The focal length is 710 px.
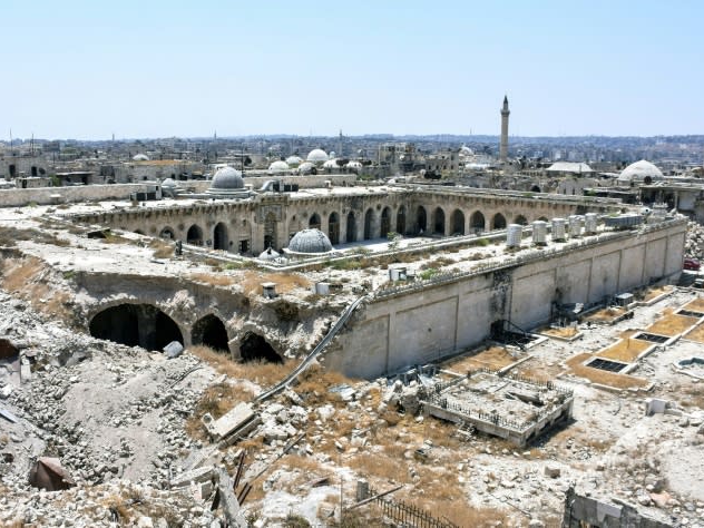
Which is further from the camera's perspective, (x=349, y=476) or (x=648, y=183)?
(x=648, y=183)

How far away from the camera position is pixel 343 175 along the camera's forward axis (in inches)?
2926

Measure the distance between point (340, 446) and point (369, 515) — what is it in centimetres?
416

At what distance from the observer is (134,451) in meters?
19.5

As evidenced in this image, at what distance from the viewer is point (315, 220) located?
6153 centimetres

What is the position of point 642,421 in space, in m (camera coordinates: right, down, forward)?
(8.05, 4.37, 19.91)

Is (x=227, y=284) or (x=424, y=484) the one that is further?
(x=227, y=284)

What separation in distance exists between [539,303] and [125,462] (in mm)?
24285

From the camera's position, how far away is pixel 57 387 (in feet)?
73.4

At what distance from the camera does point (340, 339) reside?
2456 cm

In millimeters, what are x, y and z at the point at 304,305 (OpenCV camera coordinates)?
(-1669, 1470, 24966)

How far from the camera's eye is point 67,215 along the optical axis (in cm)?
4236

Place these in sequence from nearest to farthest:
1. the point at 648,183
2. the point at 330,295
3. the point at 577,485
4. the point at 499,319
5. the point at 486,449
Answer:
1. the point at 577,485
2. the point at 486,449
3. the point at 330,295
4. the point at 499,319
5. the point at 648,183

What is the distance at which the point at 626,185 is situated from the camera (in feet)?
236

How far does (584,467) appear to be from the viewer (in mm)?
20266

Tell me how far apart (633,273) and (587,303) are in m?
7.42

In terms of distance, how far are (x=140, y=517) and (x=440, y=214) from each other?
57526mm

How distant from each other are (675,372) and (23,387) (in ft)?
82.1

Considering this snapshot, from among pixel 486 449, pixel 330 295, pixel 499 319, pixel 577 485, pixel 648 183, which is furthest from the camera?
pixel 648 183

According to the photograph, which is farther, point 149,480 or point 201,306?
point 201,306

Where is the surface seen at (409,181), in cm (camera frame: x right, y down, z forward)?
(628, -911, 7812)

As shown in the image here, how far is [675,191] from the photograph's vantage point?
6646 cm

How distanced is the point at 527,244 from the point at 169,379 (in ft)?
80.0
